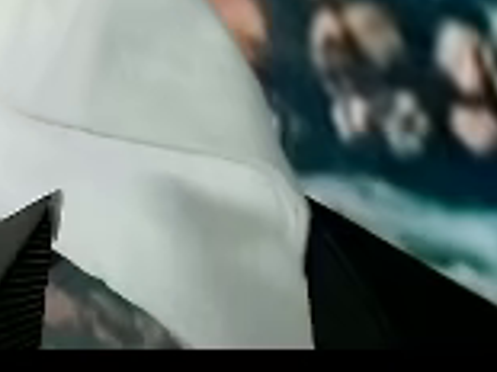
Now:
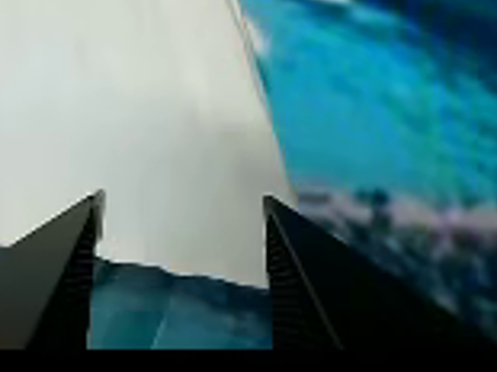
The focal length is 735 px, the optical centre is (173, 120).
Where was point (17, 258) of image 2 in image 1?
on the gripper
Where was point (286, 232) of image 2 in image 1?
on the gripper
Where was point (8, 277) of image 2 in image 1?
on the gripper
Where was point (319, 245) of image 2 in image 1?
on the gripper
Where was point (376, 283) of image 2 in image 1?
on the gripper
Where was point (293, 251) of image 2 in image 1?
on the gripper
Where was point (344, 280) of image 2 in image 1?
on the gripper
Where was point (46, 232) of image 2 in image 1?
on the gripper
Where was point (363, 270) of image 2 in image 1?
on the gripper
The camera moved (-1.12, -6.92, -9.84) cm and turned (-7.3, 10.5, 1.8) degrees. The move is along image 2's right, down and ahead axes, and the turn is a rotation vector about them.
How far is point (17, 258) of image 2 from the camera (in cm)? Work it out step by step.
In image 1: it moves with the camera, so can't triangulate
Estimated depth ≈ 14.9 cm
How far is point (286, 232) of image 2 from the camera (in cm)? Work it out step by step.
In image 1: it moves with the camera, so can't triangulate
Estimated depth ≈ 17.2 cm
